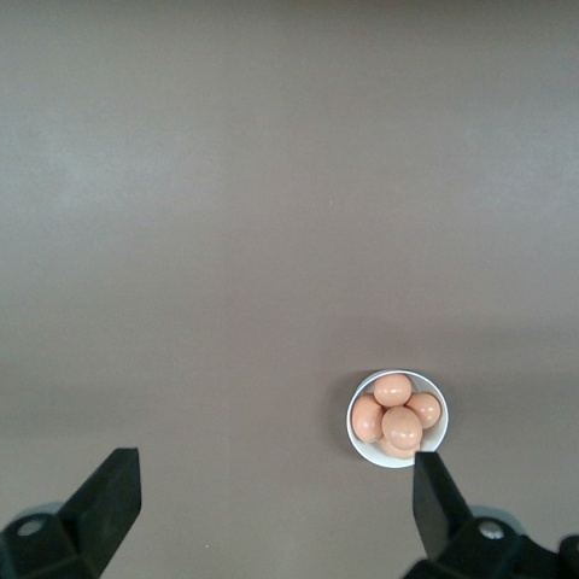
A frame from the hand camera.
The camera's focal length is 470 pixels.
### how far is the hand from the white bowl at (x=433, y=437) at the finger tips
A rough figure will do.
429mm

### Quick one: fingertip distance to the orange-brown egg at (x=422, y=403)? A rough figure will do.
411mm

